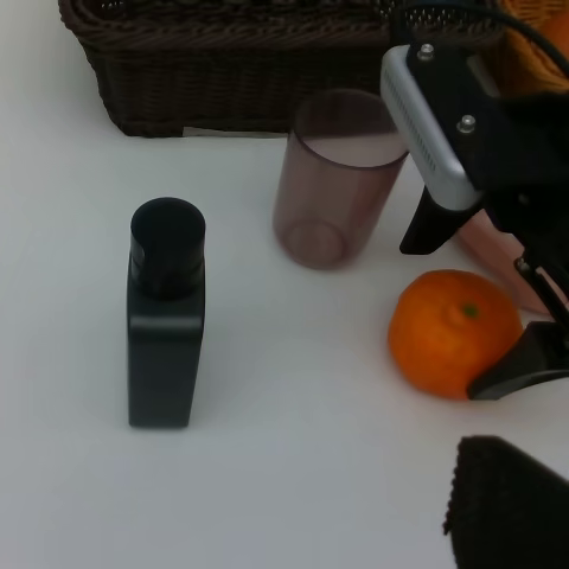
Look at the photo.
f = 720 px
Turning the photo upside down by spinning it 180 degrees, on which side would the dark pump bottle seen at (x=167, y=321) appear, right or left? Right.
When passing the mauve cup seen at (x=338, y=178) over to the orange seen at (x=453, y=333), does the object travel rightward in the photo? Yes.
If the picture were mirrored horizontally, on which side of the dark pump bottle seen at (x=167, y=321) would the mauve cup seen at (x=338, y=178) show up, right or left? Left.
